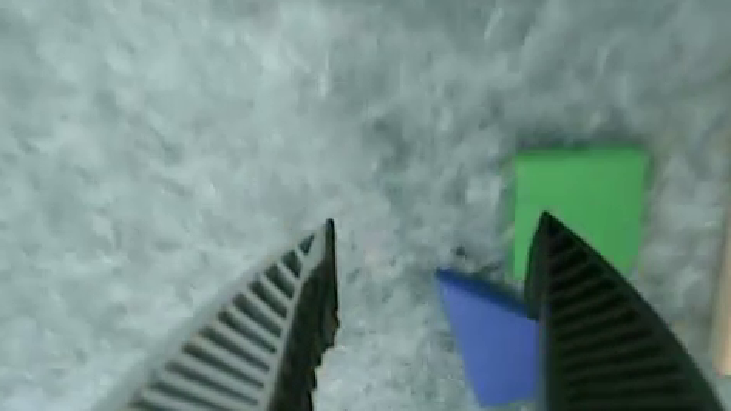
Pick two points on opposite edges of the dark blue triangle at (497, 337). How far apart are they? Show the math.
Physical size ≈ 4.0 cm
Opposite edges: (477, 277), (519, 401)
Size in the image = √((519 - 477)² + (401 - 277)²) = 131 px
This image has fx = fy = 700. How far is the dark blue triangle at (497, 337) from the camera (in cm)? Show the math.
Distance = focal length · physical size / size in the image = 700 · 4.0 / 131 = 21.4 cm
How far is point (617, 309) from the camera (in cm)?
10.2
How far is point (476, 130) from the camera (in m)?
0.189
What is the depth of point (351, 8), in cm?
17.7
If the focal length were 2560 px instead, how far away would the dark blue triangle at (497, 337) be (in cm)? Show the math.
Distance = focal length · physical size / size in the image = 2560 · 4.0 / 131 = 78.2 cm
